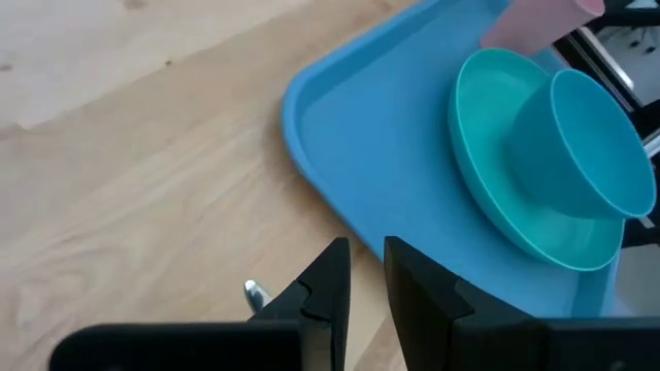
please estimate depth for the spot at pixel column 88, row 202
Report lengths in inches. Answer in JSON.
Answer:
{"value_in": 7.2}
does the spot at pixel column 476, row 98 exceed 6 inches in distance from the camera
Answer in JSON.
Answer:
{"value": true}
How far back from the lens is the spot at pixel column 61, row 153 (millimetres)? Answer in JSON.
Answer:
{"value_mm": 184}
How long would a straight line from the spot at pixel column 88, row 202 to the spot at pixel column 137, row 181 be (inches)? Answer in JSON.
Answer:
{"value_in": 1.1}
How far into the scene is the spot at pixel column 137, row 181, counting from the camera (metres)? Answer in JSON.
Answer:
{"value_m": 0.197}
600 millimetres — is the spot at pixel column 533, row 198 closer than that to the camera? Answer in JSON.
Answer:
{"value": true}
